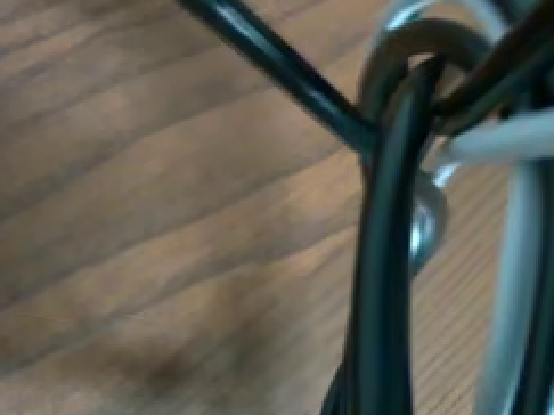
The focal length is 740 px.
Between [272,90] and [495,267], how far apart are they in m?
0.092

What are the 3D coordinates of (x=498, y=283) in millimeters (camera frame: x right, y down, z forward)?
(73, 25, 238)

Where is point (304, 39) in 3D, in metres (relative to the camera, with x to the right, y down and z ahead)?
(0.009, -0.049, 0.230)

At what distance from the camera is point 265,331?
0.669ft

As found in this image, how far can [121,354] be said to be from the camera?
189mm

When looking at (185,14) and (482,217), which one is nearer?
(185,14)

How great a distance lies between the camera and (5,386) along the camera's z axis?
17.9 cm

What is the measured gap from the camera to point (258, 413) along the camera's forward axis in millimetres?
198

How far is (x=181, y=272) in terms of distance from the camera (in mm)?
199

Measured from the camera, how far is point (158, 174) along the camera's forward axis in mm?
203

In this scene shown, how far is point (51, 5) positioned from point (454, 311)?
0.139 m

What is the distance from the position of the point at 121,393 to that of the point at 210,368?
0.022 m

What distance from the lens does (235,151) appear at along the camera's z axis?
0.213 m

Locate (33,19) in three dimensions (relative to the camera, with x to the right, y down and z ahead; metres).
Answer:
(-0.057, -0.044, 0.201)

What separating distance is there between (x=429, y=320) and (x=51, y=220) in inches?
4.29

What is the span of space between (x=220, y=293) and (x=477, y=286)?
86 mm

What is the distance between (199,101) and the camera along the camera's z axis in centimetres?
21.2

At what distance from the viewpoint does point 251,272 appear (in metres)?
0.207
